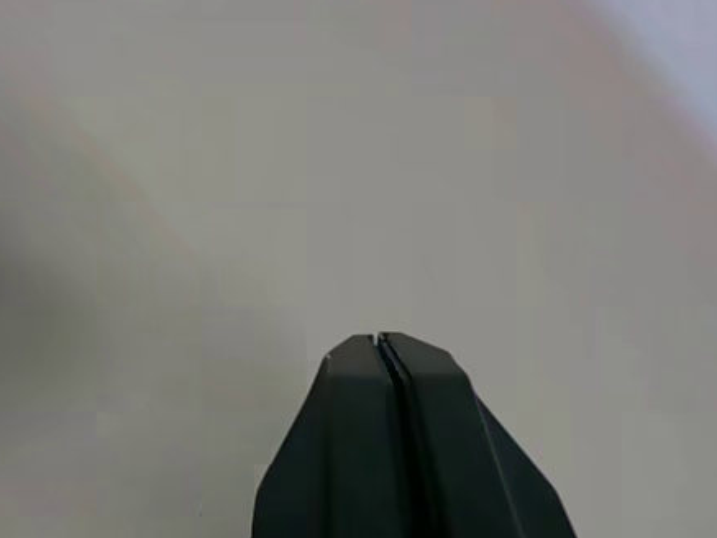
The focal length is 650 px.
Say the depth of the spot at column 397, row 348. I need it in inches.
3in.
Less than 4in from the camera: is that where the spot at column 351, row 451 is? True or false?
True.
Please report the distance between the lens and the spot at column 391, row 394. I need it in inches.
3in.
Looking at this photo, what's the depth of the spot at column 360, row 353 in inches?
3in.
